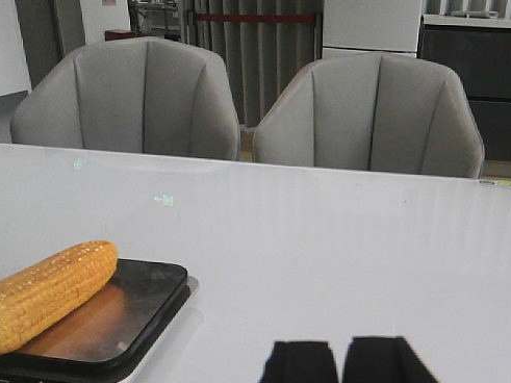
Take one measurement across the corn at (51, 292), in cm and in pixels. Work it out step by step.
True span: about 4.4 cm
Edges: (33, 265), (66, 314)
Apparent span = sqrt((66 - 33)^2 + (314 - 265)^2) = 59 px
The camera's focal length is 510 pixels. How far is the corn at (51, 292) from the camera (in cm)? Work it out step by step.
Distance = focal length * true span / apparent span = 510 * 4.4 / 59 = 38.0 cm
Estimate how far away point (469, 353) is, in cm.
43.5
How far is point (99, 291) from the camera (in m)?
0.42
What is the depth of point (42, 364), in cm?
34.9
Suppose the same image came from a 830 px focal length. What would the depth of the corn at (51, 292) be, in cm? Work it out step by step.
Distance = focal length * true span / apparent span = 830 * 4.4 / 59 = 61.9 cm
